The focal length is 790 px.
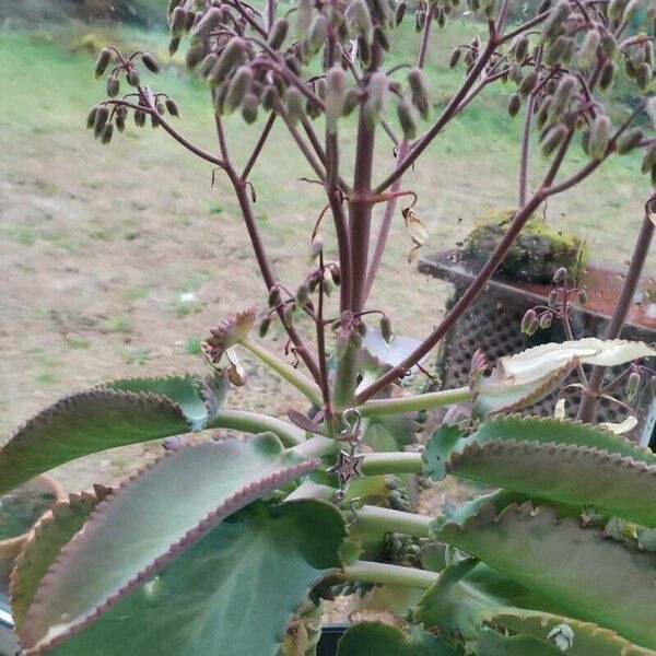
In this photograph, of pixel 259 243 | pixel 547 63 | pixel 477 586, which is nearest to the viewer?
pixel 547 63

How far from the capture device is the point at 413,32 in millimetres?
758

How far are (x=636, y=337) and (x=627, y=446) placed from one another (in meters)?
0.62

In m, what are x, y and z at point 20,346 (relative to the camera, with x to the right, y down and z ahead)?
(-0.43, 0.03, 1.10)

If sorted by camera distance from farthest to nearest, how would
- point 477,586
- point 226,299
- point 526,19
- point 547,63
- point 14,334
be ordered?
1. point 226,299
2. point 14,334
3. point 526,19
4. point 477,586
5. point 547,63

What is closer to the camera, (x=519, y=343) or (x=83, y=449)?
(x=83, y=449)

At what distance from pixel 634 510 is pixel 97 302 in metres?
0.99

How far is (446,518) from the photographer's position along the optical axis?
18.9 inches

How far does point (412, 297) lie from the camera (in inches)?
55.1

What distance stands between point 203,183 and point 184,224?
0.10 metres

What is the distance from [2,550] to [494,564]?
52cm

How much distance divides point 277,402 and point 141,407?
2.26ft

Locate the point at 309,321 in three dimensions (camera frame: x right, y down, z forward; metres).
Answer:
(-0.03, -0.01, 1.29)

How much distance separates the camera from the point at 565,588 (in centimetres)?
42

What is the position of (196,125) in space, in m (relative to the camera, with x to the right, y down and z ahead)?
(-0.18, -0.28, 1.09)

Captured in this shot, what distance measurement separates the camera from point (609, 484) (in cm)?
42

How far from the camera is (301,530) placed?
44 centimetres

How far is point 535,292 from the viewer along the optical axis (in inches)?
44.3

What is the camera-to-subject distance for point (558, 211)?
4.50ft

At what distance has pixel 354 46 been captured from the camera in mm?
527

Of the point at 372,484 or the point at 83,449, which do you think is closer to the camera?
the point at 83,449

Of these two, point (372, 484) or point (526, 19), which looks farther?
point (526, 19)

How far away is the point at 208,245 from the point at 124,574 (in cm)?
112
